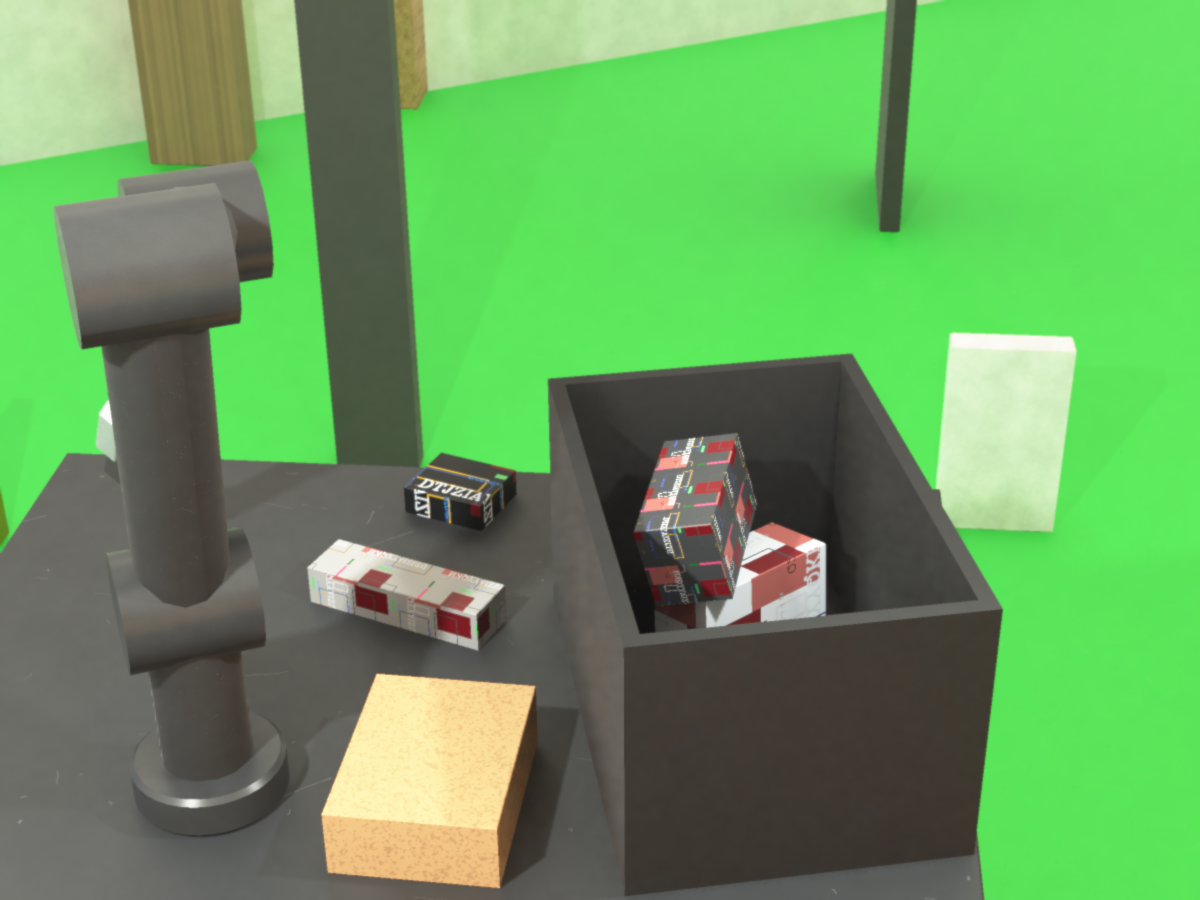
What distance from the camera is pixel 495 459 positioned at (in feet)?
10.914

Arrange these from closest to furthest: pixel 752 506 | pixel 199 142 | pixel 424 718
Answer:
pixel 424 718
pixel 752 506
pixel 199 142

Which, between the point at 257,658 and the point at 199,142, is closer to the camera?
the point at 257,658

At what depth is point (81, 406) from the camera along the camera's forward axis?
11.504ft

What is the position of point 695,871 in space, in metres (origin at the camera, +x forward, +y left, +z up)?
(1.365, -0.068, -0.302)

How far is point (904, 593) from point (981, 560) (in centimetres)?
160.9

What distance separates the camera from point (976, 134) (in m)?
4.644

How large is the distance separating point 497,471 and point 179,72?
2.864m

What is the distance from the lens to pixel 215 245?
1149 mm

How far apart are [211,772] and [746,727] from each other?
1.349 ft

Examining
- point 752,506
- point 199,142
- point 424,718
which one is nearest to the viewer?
point 424,718

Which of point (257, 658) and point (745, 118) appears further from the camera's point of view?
point (745, 118)

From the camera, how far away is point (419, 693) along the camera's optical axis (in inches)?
58.31

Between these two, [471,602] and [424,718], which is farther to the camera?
[471,602]

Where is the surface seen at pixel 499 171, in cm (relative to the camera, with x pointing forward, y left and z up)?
(447.0, 23.5, 65.3)

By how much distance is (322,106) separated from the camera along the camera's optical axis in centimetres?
297.1

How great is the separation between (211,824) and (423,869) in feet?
0.552

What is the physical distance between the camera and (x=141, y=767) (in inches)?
56.74

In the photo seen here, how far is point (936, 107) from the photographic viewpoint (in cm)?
480.8

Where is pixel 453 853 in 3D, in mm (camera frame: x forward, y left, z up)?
(1363, 105, -288)

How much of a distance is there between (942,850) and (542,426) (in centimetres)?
209.0

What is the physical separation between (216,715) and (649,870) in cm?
33.7

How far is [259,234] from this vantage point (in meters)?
1.394
